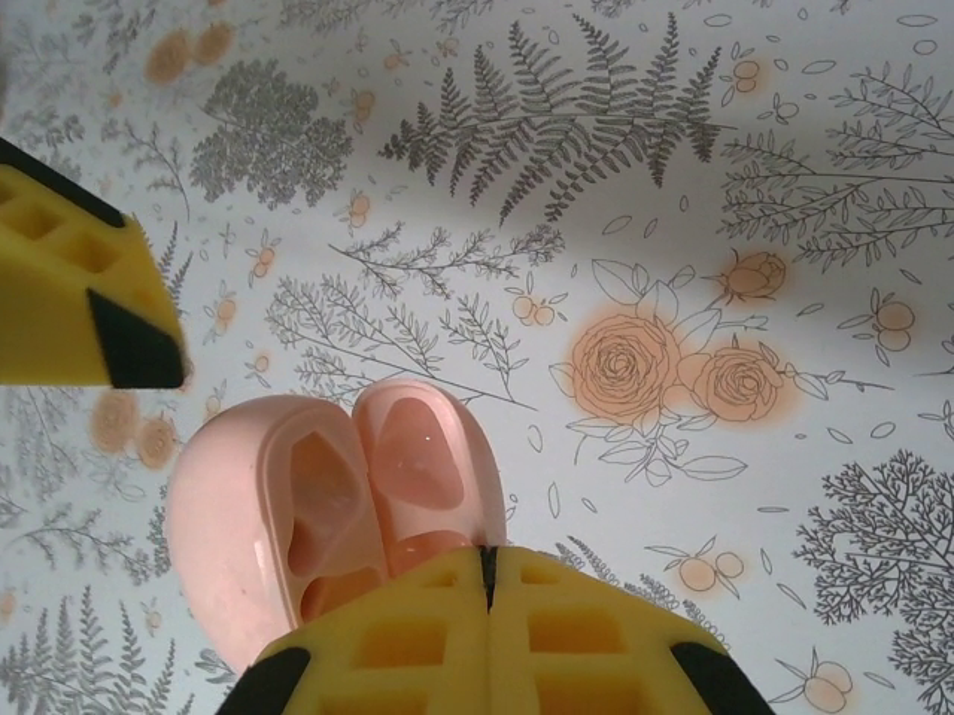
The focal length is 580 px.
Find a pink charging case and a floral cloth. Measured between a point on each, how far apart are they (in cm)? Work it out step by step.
Pink charging case: at (303, 505), depth ≈ 8.5 cm
Floral cloth: at (647, 227), depth ≈ 22.8 cm
Difference in the image plane ≈ 11.7 cm
Depth difference = 22.8 − 8.5 = 14.3 cm
Straight-line distance = √(difference in the image plane² + depth difference²) = √(11.7² + 14.3²) = 18.5 cm
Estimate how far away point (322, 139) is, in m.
0.309
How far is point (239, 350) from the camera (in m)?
0.304
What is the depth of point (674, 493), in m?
0.205
